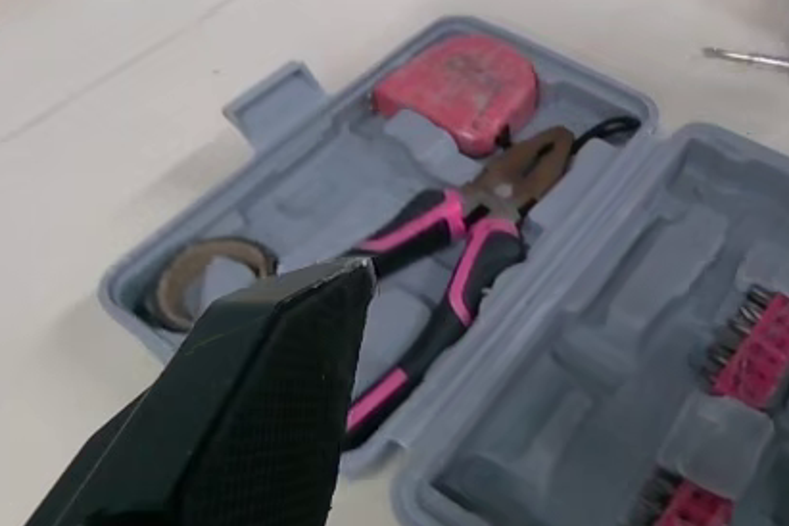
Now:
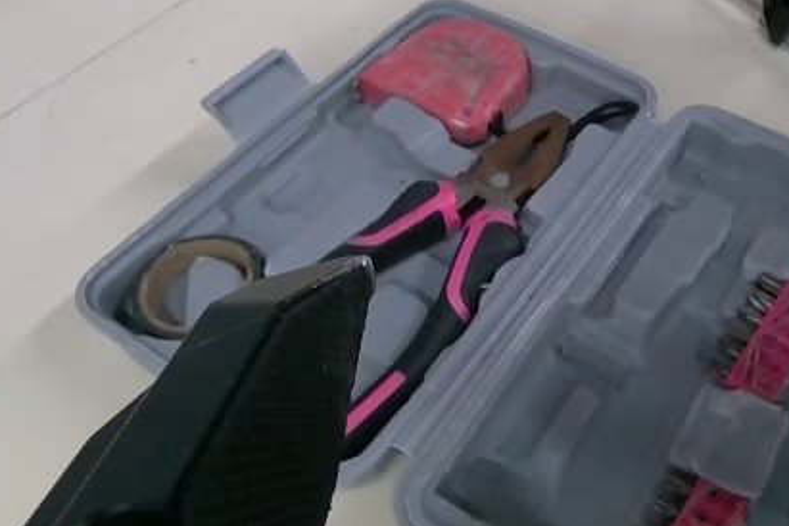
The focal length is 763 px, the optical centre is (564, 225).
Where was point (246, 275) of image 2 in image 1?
[259, 275]
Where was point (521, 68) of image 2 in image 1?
[529, 83]
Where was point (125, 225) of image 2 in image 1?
[147, 225]
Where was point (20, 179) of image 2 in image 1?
[50, 180]
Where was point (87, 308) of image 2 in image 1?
[109, 302]
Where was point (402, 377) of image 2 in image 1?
[403, 375]
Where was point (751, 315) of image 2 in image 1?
[741, 325]
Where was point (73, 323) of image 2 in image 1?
[95, 316]
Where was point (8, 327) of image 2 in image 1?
[35, 318]
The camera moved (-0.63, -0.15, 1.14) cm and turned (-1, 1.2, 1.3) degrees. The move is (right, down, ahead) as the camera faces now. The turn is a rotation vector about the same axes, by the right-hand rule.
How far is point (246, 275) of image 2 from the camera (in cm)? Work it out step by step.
Match in image 1: (259, 275)
Lens distortion: small
With the camera's turn undone = (259, 275) rotated by (1, -1.2, -1.3) degrees = (242, 269)
Shift in y = 269 - 275 = -6 px, too small to triangulate
Depth ≈ 26.2 cm
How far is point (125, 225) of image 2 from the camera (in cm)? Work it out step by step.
Match in image 1: (147, 225)
Lens distortion: small
With the camera's turn undone = (147, 225) rotated by (1, -1.2, -1.3) degrees = (126, 221)
Shift in y = 221 - 225 = -4 px, too small to triangulate
Depth ≈ 27.8 cm
